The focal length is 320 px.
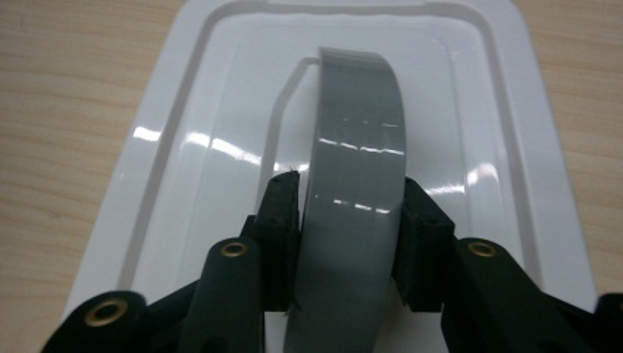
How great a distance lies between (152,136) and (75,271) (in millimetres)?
63

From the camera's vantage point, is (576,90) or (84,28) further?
(84,28)

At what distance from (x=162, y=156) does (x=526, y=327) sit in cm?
14.0

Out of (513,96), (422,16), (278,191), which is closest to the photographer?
(278,191)

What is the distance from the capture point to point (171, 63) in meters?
0.160

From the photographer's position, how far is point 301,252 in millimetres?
78

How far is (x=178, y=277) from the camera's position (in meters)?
0.122

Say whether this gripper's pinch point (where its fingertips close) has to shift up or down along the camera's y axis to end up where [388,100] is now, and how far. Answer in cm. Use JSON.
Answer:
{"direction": "up", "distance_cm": 2.8}

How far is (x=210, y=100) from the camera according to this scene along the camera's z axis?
153 millimetres

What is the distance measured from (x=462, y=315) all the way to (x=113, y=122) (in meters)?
0.162

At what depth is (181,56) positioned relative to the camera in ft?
0.533

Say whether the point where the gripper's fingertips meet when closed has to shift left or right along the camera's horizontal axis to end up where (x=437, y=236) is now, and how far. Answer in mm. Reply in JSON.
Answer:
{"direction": "right", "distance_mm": 19}

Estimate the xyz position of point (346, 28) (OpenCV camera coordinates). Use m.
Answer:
(0.018, -0.076, 0.164)

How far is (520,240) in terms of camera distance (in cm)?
12.0

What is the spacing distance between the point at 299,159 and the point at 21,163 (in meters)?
0.128

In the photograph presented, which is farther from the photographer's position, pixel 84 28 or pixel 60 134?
pixel 84 28

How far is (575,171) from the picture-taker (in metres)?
0.129

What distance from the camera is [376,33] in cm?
16.1

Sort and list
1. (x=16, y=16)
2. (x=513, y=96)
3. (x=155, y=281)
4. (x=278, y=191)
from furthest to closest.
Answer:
1. (x=16, y=16)
2. (x=513, y=96)
3. (x=155, y=281)
4. (x=278, y=191)

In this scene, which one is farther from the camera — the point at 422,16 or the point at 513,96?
the point at 422,16

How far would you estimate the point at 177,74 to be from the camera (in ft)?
0.519

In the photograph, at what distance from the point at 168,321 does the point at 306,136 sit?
0.097 metres

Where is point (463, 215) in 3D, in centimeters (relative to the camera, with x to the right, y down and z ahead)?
(6.0, 1.5, 12.5)

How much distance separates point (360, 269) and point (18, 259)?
14.0 cm

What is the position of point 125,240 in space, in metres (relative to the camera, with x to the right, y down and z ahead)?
(-0.075, 0.026, 0.128)

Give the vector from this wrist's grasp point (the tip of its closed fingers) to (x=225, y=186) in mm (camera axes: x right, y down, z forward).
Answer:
(-45, -2, 23)

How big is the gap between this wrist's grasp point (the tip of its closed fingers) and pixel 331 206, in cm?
3.4
